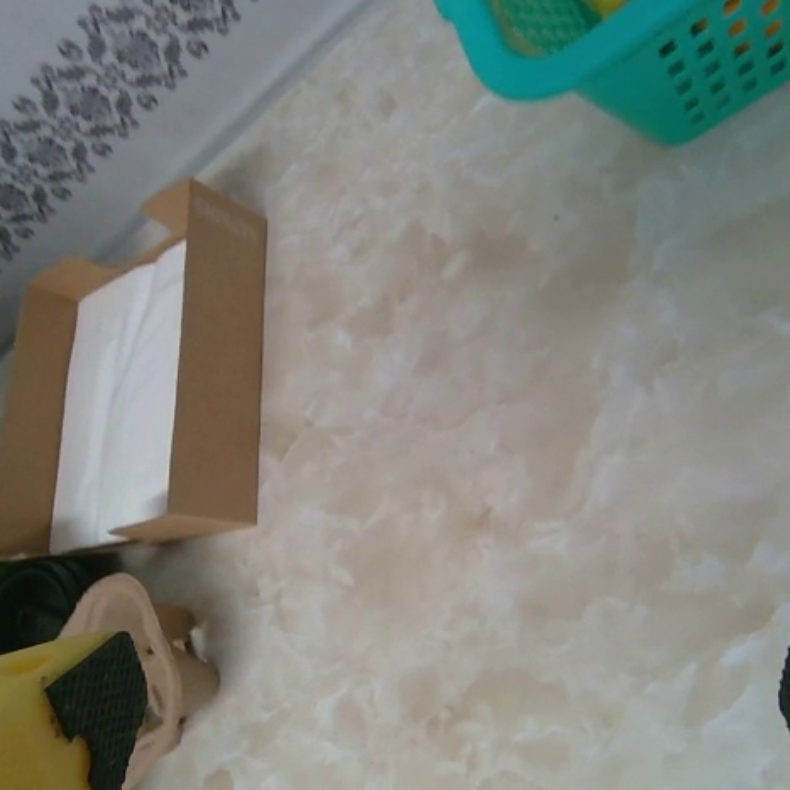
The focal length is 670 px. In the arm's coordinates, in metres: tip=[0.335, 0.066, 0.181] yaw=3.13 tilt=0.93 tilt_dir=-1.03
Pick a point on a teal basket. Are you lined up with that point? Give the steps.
Teal basket: pixel (672, 66)
Spot straight below the gripper: (747, 634)
Offset right in the image ≈ 0.012 m, after correcting for the viewing angle (in raw pixels, the point is left of the landing spot)
Offset up in the image ≈ 0.188 m
Image right, in the arm's axes = (cos(yaw), sin(yaw)) = (cos(3.13), sin(3.13)) = (-1.000, 0.012)
Image up, in the arm's axes = (-sin(yaw), cos(yaw)) = (-0.012, -1.000)
Move = offset right × image right + offset up × image up = 0.012 × (-1.000, 0.012) + 0.188 × (-0.012, -1.000) = (-0.014, -0.188) m
New position = tip + move = (0.335, 0.066) + (-0.014, -0.188) = (0.321, -0.122) m
Length of the move = √((-0.014)² + (-0.188)²) = 0.189 m
Lined up (within 0.02 m)? 0.189 ≥ 0.02, so no
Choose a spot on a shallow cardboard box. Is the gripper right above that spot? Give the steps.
Shallow cardboard box: pixel (217, 406)
Spot straight below the gripper: (747, 634)
Offset right in the image ≈ -0.259 m
Offset up in the image ≈ 0.119 m
Image right, in the arm's axes = (cos(yaw), sin(yaw)) = (cos(3.13), sin(3.13)) = (-1.000, 0.012)
Image up, in the arm's axes = (-sin(yaw), cos(yaw)) = (-0.012, -1.000)
Move = offset right × image right + offset up × image up = -0.259 × (-1.000, 0.012) + 0.119 × (-0.012, -1.000) = (0.258, -0.122) m
New position = tip + move = (0.335, 0.066) + (0.258, -0.122) = (0.593, -0.056) m
Length of the move = √(0.258² + (-0.122)²) = 0.285 m
Lined up (within 0.02 m)? 0.285 ≥ 0.02, so no
